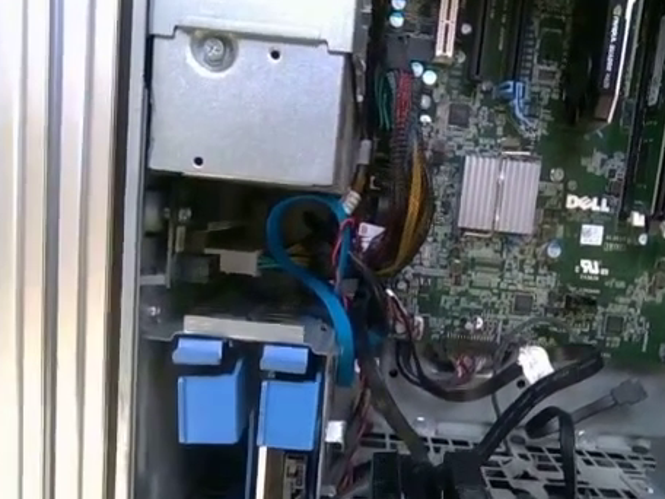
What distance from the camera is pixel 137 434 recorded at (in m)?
0.212

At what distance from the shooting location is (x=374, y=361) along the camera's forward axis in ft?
0.820

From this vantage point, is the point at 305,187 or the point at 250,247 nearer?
the point at 305,187

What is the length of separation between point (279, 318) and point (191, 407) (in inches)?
1.80

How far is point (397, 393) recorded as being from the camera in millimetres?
356

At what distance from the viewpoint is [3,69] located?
14.40 inches

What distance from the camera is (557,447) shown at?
350 millimetres

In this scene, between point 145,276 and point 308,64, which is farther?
point 145,276

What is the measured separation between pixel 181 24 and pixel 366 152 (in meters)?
0.157

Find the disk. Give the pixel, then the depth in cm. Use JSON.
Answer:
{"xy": [238, 409], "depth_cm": 21.6}

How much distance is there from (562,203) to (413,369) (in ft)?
0.434

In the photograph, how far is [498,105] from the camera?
0.328 m

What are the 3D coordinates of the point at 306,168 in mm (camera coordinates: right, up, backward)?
(-8, 27, -195)

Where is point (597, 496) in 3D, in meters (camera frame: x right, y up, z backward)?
(0.140, -0.131, -0.285)

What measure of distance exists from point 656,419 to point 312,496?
0.812ft

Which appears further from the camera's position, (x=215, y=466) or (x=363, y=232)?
(x=215, y=466)

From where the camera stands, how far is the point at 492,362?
33.8cm

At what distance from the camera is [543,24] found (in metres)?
0.323
